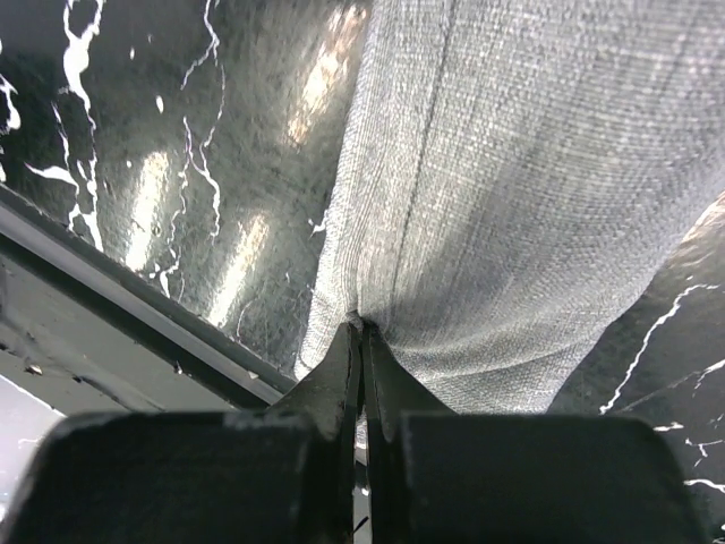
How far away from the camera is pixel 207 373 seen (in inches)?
8.61

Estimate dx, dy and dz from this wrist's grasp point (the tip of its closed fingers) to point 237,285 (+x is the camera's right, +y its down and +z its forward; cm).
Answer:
(-4.9, -1.6, 2.3)

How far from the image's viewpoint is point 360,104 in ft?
0.374

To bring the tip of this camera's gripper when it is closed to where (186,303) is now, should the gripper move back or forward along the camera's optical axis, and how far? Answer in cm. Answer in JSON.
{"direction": "forward", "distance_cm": 3.9}

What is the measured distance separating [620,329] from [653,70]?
2.93 inches

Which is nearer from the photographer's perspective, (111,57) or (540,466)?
(540,466)

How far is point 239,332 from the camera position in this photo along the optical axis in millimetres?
188

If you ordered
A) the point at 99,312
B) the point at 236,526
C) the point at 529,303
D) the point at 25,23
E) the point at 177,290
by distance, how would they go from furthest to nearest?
the point at 99,312 → the point at 177,290 → the point at 25,23 → the point at 529,303 → the point at 236,526

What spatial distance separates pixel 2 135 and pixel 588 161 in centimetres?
20.4

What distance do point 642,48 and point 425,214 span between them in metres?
0.055

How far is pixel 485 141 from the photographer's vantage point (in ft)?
0.323

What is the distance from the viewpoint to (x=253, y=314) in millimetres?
178

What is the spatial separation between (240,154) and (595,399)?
140 mm

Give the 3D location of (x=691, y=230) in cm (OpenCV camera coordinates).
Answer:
(8.0, -1.1, 10.9)

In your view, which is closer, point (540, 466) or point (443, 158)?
point (540, 466)

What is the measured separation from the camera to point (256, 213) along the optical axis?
0.491 feet

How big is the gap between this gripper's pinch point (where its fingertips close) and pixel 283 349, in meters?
0.049

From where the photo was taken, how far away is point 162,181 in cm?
15.5

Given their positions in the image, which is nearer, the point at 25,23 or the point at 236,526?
the point at 236,526

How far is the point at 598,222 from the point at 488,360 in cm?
5.3

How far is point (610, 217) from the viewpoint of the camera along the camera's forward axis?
3.86 inches

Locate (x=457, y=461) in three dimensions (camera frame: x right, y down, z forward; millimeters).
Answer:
(6, 13, 32)

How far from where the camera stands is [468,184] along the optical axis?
0.343 ft

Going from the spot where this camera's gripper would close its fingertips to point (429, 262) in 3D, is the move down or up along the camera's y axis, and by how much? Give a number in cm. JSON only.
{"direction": "up", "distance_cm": 2.3}

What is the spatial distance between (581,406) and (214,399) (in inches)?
6.50

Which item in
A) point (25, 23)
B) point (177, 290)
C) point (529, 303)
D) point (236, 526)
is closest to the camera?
point (236, 526)

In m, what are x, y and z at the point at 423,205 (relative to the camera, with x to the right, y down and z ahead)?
(0.014, -0.018, 0.112)
